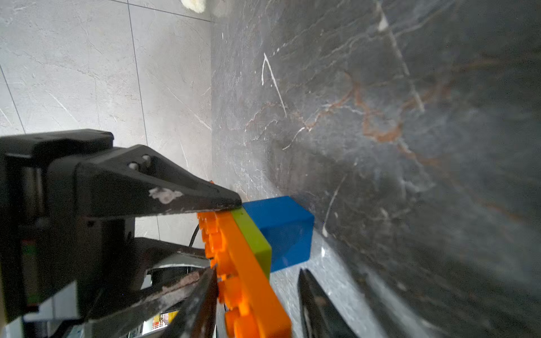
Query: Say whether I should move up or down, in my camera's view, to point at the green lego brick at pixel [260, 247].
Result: Up
